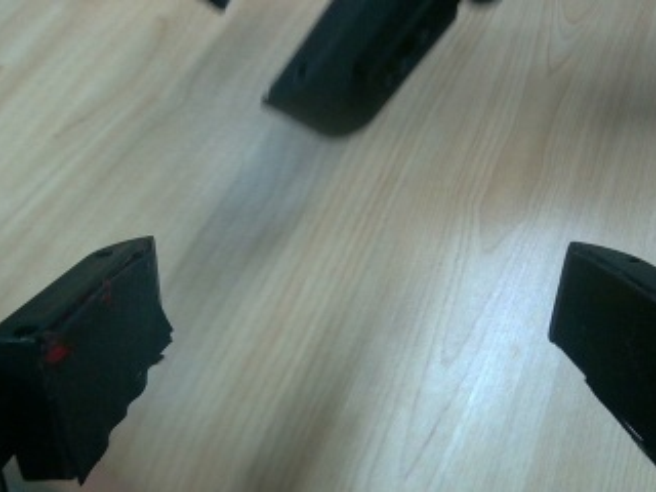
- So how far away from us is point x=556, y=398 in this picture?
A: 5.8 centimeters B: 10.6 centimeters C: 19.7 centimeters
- C: 19.7 centimeters
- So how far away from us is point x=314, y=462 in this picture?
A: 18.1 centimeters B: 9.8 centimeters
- A: 18.1 centimeters
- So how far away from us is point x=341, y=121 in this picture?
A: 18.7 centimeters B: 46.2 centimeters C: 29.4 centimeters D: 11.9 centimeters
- D: 11.9 centimeters
